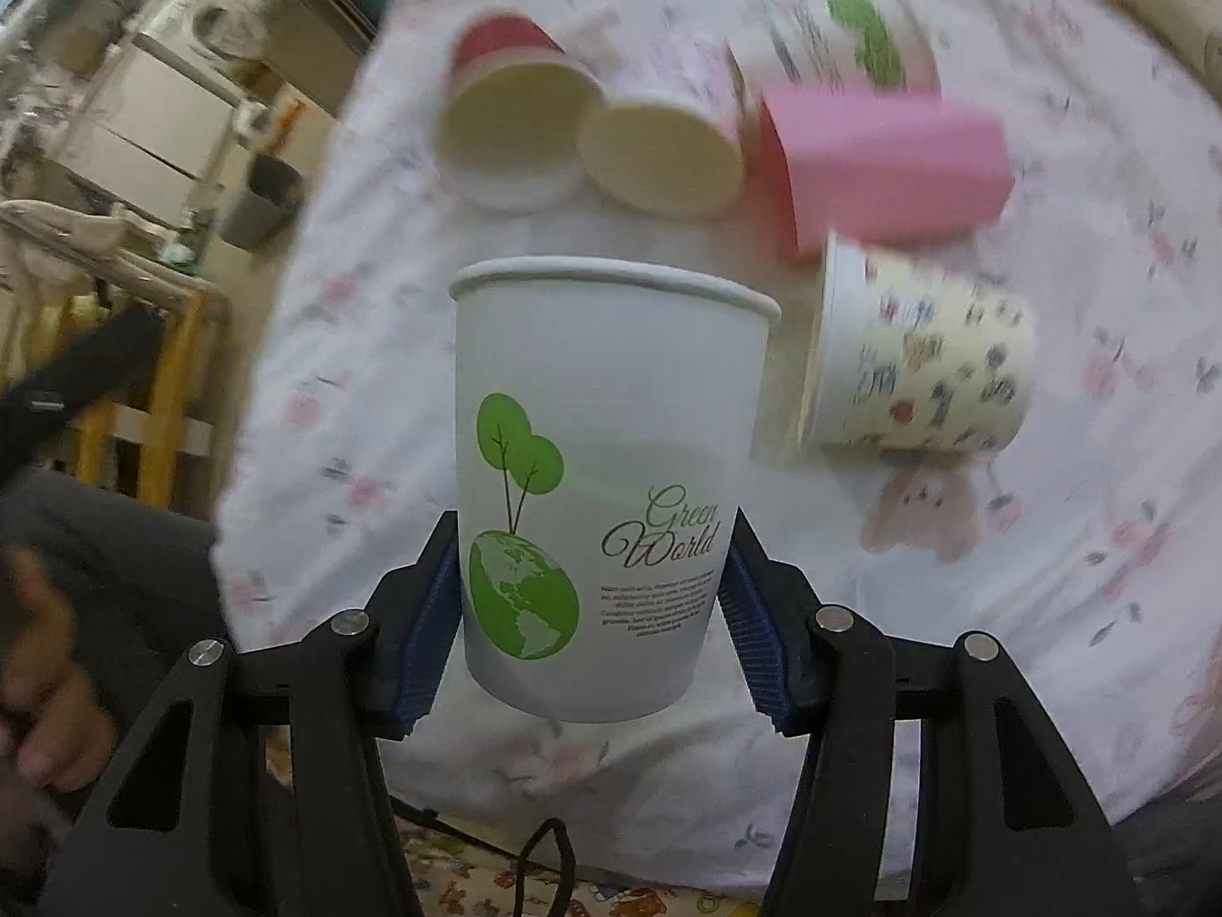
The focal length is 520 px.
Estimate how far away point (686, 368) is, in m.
0.07
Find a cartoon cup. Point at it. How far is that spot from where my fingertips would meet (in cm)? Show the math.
Where the fingertips would meet: pixel (596, 532), depth ≈ 12.9 cm
Cartoon cup: pixel (601, 445), depth ≈ 7.4 cm
Ahead = object depth - fingertip depth = 7.4 - 12.9 = -5.5 cm
Right of the fingertips ≈ 0.0 cm
Down from the fingertips ≈ -2.8 cm
Distance = sqrt(ahead^2 + right^2 + down^2) = sqrt((-5.5)^2 + 0.0^2 + (-2.8)^2) = 6.2 cm
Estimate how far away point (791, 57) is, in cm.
17.1
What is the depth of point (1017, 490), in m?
0.14
